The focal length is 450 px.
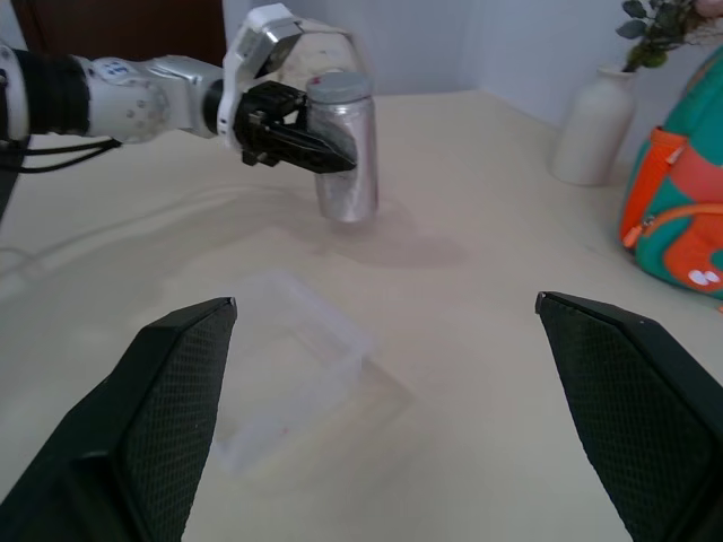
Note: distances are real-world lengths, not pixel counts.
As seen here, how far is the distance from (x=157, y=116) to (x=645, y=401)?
392 millimetres

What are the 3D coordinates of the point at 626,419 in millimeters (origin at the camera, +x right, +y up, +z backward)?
(43, -24, -71)

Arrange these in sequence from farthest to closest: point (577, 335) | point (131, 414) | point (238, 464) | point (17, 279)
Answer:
point (17, 279) > point (238, 464) > point (577, 335) > point (131, 414)

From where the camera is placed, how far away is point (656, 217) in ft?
1.408

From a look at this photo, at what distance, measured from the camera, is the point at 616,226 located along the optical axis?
1.716ft

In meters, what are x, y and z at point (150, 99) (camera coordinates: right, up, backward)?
(-0.165, 0.136, -0.355)

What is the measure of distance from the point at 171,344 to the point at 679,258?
1.562 ft

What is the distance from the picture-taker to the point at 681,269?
413 mm

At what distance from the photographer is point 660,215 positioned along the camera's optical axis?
42.4 cm

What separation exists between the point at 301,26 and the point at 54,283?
301 millimetres

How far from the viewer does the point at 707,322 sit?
1.279 feet

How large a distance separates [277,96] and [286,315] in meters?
0.181

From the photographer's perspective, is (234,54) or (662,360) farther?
(234,54)

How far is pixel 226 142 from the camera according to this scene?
380mm

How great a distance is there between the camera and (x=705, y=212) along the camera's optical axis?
40.2 centimetres

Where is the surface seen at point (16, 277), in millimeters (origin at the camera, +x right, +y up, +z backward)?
(-298, -7, -388)

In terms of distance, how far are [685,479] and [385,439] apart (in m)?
0.237

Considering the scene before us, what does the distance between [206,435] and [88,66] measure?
355mm

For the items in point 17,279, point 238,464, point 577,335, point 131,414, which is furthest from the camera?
point 17,279

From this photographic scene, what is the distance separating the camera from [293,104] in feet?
1.225

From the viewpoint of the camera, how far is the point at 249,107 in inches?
14.09

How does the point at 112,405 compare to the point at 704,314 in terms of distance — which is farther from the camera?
the point at 704,314

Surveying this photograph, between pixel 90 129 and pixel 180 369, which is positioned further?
pixel 90 129
